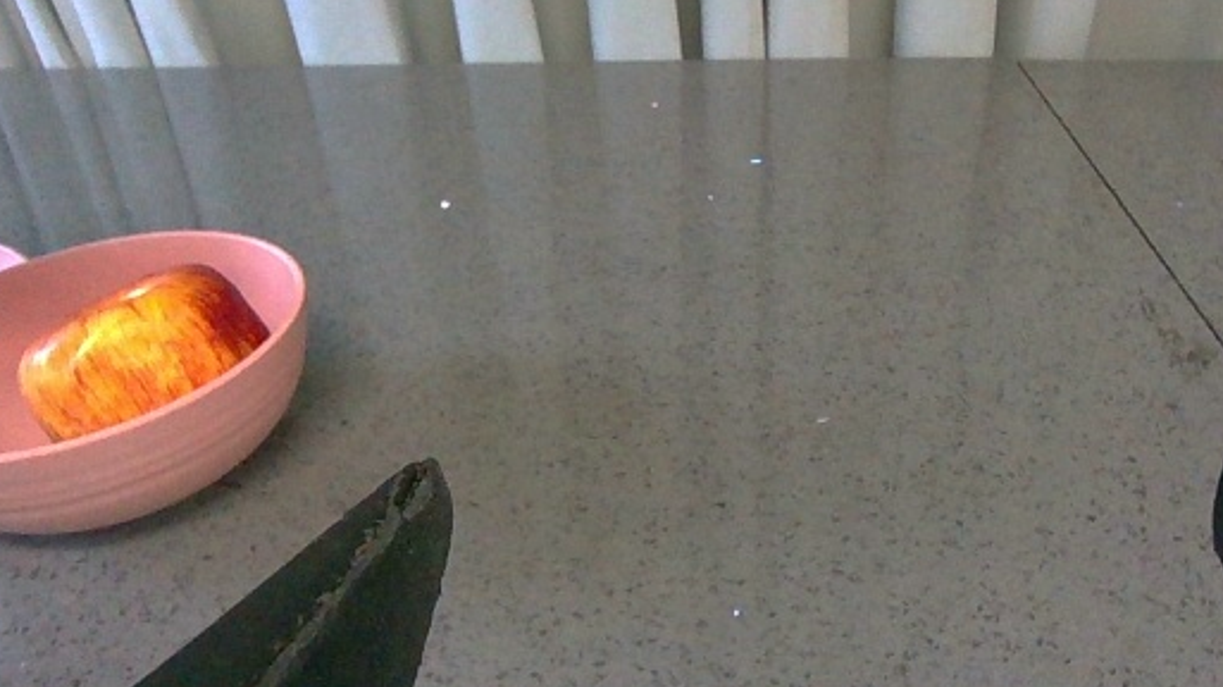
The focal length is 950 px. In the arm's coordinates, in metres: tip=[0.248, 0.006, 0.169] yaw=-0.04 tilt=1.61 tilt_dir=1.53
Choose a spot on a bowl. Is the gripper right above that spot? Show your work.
Bowl: pixel (132, 456)
Spot straight below the gripper: below the picture
Gap right in the picture: about -0.176 m
Gap up in the picture: about 0.126 m
Picture right, in the arm's axes = (cos(yaw), sin(yaw)) = (cos(-0.04), sin(-0.04)) = (0.999, -0.040)
Picture up, in the arm's axes = (-sin(yaw), cos(yaw)) = (0.040, 0.999)
Move = gap right * picture right + gap up * picture up = -0.176 * (0.999, -0.040) + 0.126 * (0.040, 0.999) = (-0.171, 0.133) m
Goal = tip + move = (0.248, 0.006) + (-0.171, 0.133) = (0.077, 0.139) m
Distance to move = sqrt((-0.171)^2 + 0.133^2) = 0.217 m
Lined up (within 0.02 m)? 0.217 >= 0.02, so no
